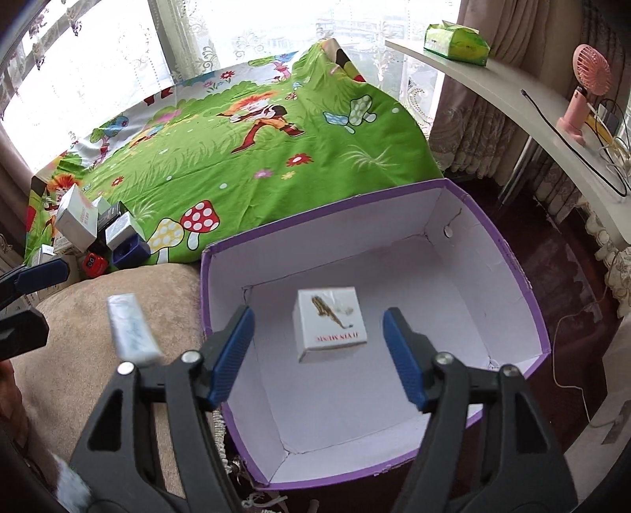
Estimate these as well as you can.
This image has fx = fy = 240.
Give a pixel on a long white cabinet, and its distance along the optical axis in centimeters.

I can't find the long white cabinet in this picture.

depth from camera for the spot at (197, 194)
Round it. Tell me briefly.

30 cm or so.

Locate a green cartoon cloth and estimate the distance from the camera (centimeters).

(256, 158), 33 cm

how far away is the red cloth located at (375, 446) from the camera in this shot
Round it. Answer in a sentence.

No red cloth in view, so I can't say.

